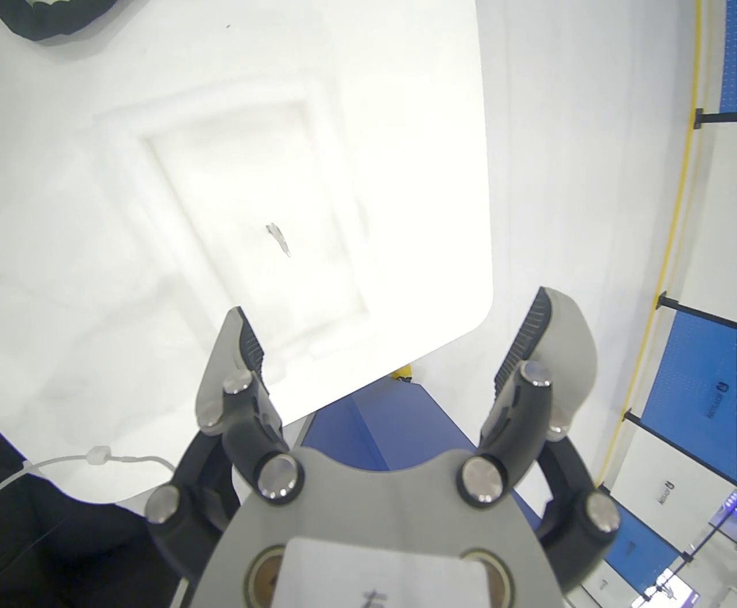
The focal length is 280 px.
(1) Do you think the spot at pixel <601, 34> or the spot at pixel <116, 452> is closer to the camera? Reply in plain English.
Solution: Comparing the spot at pixel <601, 34> and the spot at pixel <116, 452>, the smaller distance from the camera belongs to the spot at pixel <116, 452>.
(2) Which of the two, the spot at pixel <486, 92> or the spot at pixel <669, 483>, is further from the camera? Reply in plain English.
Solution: Comparing how far the spot at pixel <486, 92> and the spot at pixel <669, 483> are from the camera, the farther is the spot at pixel <669, 483>.
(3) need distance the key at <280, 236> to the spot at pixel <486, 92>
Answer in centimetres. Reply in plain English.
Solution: The 3D distance between the key at <280, 236> and the spot at pixel <486, 92> comes to 122.5 centimeters.
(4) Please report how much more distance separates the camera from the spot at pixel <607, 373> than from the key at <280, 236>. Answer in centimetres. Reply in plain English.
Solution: Compared with the key at <280, 236>, the spot at pixel <607, 373> is farther from the lens by 225.3 centimeters.
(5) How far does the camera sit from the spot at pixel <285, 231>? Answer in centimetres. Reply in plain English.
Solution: The distance between the lens and the spot at pixel <285, 231> is 27.8 centimeters.
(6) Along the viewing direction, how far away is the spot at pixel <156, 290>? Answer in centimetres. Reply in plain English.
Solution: The spot at pixel <156, 290> is at a depth of 24.2 centimeters.
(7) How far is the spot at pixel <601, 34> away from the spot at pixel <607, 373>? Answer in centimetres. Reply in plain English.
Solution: The segment joining the spot at pixel <601, 34> and the spot at pixel <607, 373> has a length of 262.3 centimeters.
